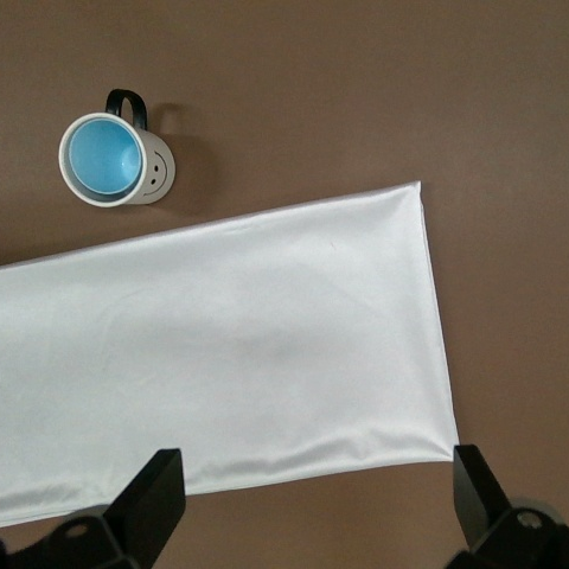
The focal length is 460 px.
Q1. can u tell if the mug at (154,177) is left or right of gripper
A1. left

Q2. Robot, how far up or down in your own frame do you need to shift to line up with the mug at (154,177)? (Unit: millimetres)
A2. up: 140

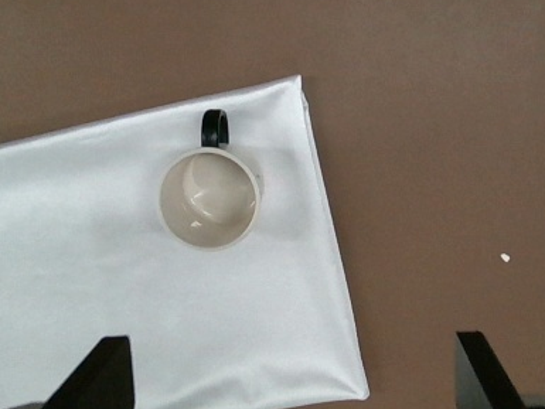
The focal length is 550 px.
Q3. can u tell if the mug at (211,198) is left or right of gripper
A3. left

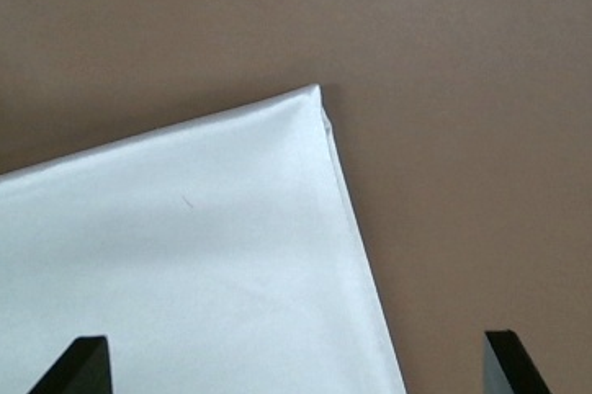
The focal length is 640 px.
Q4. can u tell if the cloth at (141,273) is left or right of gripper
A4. left

